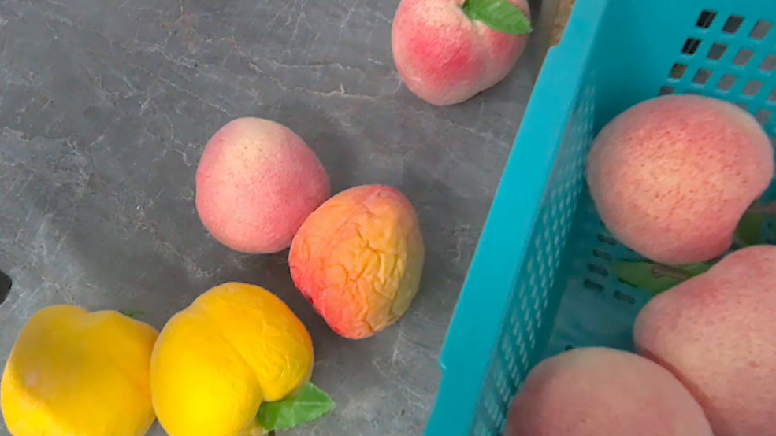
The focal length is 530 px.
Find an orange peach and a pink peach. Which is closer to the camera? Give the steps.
Orange peach: pixel (355, 249), depth ≈ 25.0 cm
Pink peach: pixel (454, 56), depth ≈ 29.1 cm
Compare the depths: 25.0 < 29.1
Closer to the camera: orange peach
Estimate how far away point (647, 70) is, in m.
0.261
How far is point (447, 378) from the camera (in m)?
0.183
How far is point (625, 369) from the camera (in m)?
0.205
